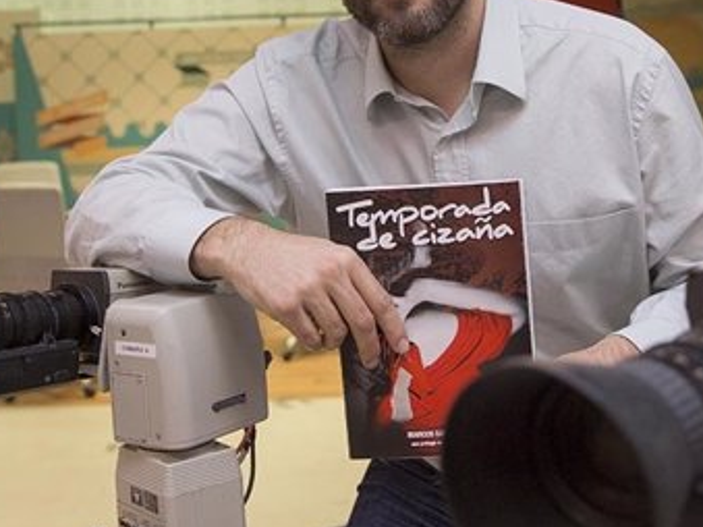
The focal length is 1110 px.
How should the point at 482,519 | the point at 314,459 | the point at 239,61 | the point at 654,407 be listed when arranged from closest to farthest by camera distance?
the point at 654,407 < the point at 482,519 < the point at 314,459 < the point at 239,61

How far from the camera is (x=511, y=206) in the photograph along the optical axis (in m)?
1.11

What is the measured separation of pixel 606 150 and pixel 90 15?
704 centimetres

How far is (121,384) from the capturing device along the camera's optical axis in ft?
3.62

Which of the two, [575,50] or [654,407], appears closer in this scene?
[654,407]

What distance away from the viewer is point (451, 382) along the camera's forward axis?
3.78 ft

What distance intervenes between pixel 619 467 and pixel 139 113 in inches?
264

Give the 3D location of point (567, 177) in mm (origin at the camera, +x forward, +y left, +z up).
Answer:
(1266, -247, 99)

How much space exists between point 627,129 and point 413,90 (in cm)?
26

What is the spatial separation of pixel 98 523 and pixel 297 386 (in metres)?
1.63

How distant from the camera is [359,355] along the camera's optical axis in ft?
3.61

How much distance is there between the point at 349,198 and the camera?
110cm

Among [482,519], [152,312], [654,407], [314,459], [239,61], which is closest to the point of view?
[654,407]

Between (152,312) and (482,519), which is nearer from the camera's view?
(482,519)

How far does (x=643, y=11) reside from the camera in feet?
9.52

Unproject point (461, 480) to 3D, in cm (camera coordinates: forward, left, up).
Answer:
(71, -7, -14)

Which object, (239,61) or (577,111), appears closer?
(577,111)

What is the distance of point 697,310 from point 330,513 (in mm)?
2720

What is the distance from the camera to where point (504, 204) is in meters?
1.11

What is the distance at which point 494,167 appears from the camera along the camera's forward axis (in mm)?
1290

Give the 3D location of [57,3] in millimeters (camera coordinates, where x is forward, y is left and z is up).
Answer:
(7774, 2092, 1848)

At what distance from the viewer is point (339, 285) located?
3.39 feet

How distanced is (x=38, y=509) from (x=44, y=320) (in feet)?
8.21
